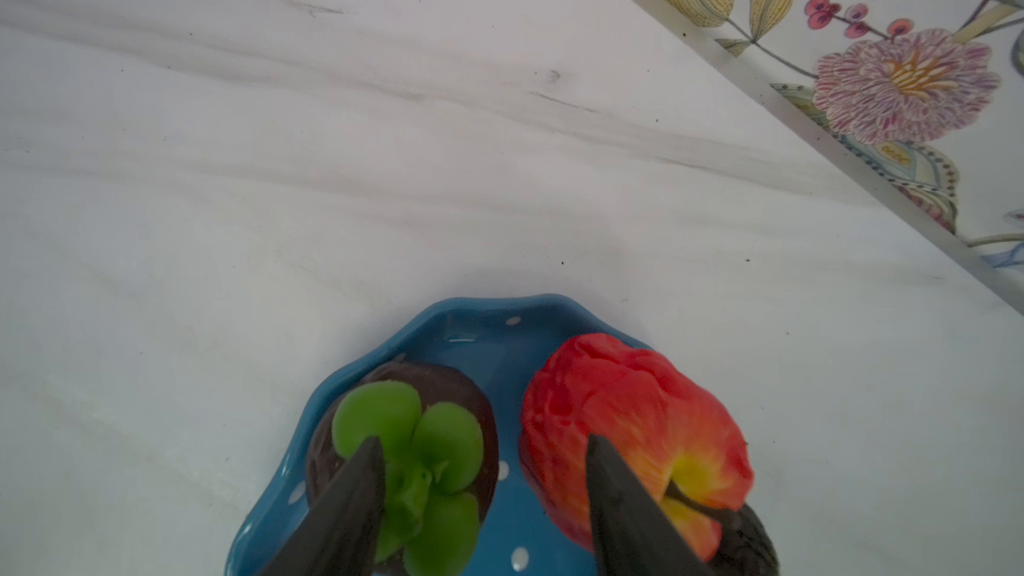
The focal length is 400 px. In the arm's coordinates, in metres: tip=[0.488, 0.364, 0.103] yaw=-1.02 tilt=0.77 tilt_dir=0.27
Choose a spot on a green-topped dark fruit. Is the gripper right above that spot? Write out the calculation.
Green-topped dark fruit: at (439, 435)
Where the gripper would land: (473, 453)
Offset right in the image ≈ -0.009 m
Offset up in the image ≈ 0.004 m
Image right, in the arm's axes = (cos(yaw), sin(yaw)) = (cos(-1.02), sin(-1.02)) = (0.523, -0.852)
Image up, in the arm's axes = (-sin(yaw), cos(yaw)) = (0.852, 0.523)
Move = offset right × image right + offset up × image up = -0.009 × (0.523, -0.852) + 0.004 × (0.852, 0.523) = (-0.001, 0.010) m
Goal = tip + move = (0.488, 0.364) + (-0.001, 0.010) = (0.487, 0.374) m
Length of the move = √((-0.001)² + 0.010²) = 0.010 m
Lined up (within 0.02 m)? 0.010 < 0.02, so yes
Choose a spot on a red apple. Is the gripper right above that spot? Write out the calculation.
Red apple: at (637, 429)
Where the gripper would land: (473, 453)
Offset right in the image ≈ 0.048 m
Offset up in the image ≈ 0.005 m
Image right, in the arm's axes = (cos(yaw), sin(yaw)) = (cos(-1.02), sin(-1.02)) = (0.523, -0.852)
Image up, in the arm's axes = (-sin(yaw), cos(yaw)) = (0.852, 0.523)
Move = offset right × image right + offset up × image up = 0.048 × (0.523, -0.852) + 0.005 × (0.852, 0.523) = (0.029, -0.038) m
Goal = tip + move = (0.488, 0.364) + (0.029, -0.038) = (0.517, 0.326) m
Length of the move = √(0.029² + (-0.038)²) = 0.048 m
Lined up (within 0.02 m)? 0.048 ≥ 0.02, so no
